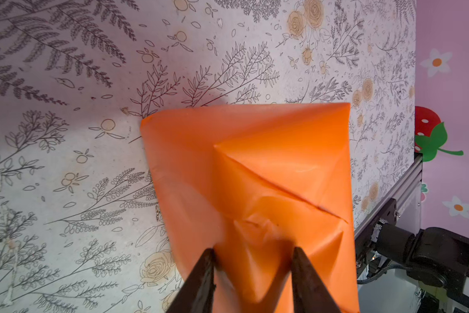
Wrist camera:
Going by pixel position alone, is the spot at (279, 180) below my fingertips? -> no
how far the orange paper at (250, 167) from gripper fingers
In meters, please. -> approx. 0.045 m
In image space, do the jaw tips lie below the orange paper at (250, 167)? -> yes
